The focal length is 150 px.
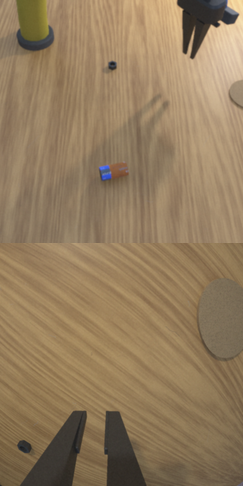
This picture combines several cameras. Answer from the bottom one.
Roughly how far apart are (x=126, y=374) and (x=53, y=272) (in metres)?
0.120

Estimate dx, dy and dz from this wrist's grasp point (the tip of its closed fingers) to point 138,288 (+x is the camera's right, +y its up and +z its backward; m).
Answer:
(0.032, 0.098, -0.028)

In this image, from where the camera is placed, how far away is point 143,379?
0.491 feet

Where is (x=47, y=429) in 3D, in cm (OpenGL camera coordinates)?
(-9.3, -8.4, -16.5)

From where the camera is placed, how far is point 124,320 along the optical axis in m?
0.130

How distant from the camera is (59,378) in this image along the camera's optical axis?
143mm

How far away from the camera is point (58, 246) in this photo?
0.330 feet

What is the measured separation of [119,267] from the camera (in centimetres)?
11.3

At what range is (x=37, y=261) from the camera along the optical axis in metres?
0.103

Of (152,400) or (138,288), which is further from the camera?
(152,400)

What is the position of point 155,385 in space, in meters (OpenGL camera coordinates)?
(0.036, -0.022, -0.153)

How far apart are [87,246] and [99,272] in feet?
0.097

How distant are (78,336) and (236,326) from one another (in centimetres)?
17.1

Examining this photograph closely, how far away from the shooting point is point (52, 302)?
0.389 ft

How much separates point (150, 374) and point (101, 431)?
0.297ft

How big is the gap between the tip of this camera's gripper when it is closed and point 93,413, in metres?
0.072

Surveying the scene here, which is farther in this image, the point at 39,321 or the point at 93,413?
the point at 93,413

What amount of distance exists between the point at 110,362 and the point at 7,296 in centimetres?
12.7

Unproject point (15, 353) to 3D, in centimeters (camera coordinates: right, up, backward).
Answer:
(-11.0, 1.2, -13.1)

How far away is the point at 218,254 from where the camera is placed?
0.110m

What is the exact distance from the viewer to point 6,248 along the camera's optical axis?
3.58 inches

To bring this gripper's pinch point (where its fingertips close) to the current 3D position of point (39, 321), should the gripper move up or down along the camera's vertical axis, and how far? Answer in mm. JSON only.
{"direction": "up", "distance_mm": 72}

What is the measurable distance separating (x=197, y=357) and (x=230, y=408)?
0.112 m
